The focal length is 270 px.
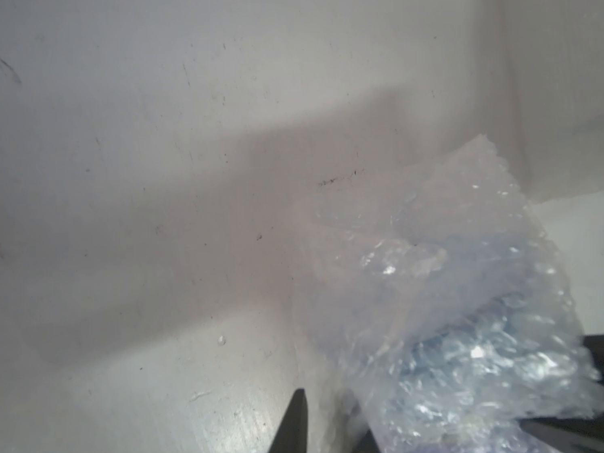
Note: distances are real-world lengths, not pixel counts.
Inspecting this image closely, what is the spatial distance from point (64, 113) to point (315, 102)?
4.74 inches

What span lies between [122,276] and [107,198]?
33 mm

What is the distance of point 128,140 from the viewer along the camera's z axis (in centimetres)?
12.5

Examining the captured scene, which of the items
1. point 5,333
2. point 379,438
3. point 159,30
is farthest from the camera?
point 159,30

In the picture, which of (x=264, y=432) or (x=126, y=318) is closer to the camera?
(x=126, y=318)

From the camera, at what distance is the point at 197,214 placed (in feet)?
0.44

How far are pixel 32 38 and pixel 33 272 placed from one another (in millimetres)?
91

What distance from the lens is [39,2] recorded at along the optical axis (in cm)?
11.7

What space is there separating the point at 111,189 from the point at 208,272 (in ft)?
0.18

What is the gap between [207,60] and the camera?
140mm

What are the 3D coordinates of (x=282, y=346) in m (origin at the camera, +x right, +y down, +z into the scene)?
(-0.011, 0.063, 0.149)

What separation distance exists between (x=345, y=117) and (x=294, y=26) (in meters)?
0.06

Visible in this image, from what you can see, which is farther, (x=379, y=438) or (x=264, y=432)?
(x=264, y=432)

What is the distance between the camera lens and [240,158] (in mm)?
143

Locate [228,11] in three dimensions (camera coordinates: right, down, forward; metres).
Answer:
(-0.039, -0.106, 0.146)

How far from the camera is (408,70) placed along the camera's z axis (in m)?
0.19

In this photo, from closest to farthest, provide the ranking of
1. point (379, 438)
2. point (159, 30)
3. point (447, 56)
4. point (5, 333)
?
point (379, 438)
point (5, 333)
point (159, 30)
point (447, 56)

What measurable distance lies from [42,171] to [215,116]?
7.6 cm

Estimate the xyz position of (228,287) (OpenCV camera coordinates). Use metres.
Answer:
(-0.038, 0.030, 0.137)

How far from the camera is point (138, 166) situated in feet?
0.41

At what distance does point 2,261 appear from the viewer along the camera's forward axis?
106 mm

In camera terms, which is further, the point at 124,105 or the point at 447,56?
the point at 447,56

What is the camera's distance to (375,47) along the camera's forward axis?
0.18 metres
